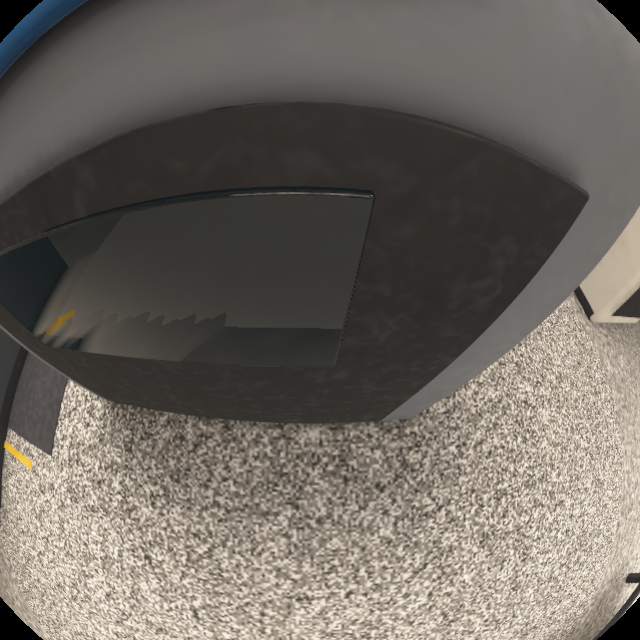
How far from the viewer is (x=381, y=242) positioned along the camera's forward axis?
18.9 centimetres

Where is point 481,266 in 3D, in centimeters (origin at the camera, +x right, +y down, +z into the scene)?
(15.4, -5.1, 20.6)

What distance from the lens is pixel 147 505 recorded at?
68.4 centimetres

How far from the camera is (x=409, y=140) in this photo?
0.119 m

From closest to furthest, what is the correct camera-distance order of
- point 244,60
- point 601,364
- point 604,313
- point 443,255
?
point 244,60, point 443,255, point 601,364, point 604,313

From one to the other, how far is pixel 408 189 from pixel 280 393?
45.3cm

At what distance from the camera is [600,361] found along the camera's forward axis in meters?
1.147

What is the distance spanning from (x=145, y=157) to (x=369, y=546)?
3.789 feet

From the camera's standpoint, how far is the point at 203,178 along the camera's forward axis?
5.40 inches

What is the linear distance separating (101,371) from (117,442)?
2.233 feet

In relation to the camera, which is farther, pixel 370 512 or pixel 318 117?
pixel 370 512

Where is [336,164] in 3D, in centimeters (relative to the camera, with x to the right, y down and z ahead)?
(1.0, -9.5, 13.6)

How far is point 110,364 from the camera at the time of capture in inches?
16.19

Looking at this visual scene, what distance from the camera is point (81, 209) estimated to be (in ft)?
0.436

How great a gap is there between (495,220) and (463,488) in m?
1.122

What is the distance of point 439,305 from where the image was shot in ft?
0.850

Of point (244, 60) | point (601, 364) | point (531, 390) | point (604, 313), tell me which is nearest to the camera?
point (244, 60)

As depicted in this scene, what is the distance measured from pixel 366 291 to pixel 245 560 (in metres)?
1.055

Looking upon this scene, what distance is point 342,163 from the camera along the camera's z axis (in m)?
0.135

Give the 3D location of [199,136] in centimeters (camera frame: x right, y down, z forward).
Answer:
(-7.2, -10.9, 11.2)

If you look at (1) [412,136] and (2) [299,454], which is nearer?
(1) [412,136]

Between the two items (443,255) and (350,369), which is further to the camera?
(350,369)

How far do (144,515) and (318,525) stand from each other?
2.391ft
